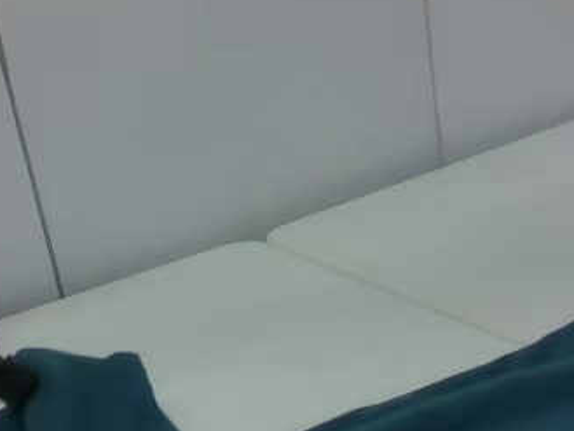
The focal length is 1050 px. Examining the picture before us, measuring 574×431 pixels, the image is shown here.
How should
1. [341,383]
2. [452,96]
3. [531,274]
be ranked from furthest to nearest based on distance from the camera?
[452,96]
[531,274]
[341,383]

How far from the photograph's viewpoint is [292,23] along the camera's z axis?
3.062 feet

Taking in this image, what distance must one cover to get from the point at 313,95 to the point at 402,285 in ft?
0.85

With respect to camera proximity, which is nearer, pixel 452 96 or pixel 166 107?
pixel 166 107

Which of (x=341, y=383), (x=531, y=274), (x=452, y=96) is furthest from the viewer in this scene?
(x=452, y=96)

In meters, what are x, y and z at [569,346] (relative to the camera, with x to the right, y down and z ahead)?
(0.160, 0.075, 0.612)

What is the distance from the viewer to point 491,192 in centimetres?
93.0

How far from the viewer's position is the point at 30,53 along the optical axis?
0.83 m

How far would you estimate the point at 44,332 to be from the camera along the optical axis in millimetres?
805

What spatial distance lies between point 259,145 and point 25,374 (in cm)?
43.6

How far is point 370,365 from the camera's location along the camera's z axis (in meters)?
0.65

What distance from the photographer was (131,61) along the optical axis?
87.3 cm

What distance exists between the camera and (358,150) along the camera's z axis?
1000 mm

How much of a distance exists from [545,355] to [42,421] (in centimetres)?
28.2

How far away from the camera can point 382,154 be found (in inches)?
39.91

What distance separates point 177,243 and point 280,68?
0.18 metres

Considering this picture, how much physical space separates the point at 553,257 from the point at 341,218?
0.23 meters

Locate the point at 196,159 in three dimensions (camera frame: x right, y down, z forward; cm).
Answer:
(-7.9, -4.9, 92.2)

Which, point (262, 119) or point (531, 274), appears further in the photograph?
point (262, 119)

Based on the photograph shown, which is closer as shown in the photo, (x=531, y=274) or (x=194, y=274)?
(x=531, y=274)

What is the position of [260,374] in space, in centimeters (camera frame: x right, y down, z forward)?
(-1.6, 10.1, 66.6)

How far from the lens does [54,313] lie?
33.09 inches

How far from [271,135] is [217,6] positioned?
0.412ft
